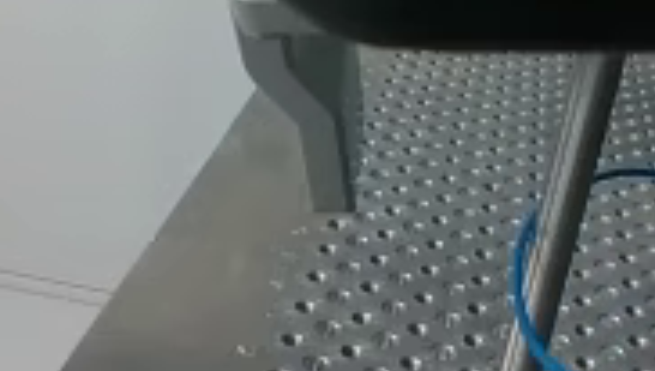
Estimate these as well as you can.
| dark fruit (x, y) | No dark fruit visible. |
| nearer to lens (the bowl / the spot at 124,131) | Not in this picture. |
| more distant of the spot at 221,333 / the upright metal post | spot at 221,333 |
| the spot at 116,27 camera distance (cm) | 128.0 |
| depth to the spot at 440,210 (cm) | 46.1 |
